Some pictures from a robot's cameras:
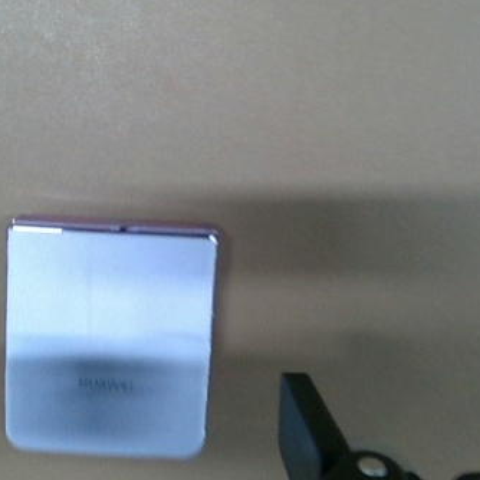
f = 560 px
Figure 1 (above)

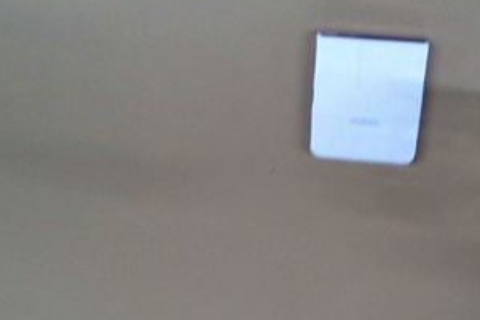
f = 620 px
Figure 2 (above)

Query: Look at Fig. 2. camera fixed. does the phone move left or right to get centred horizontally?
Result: left
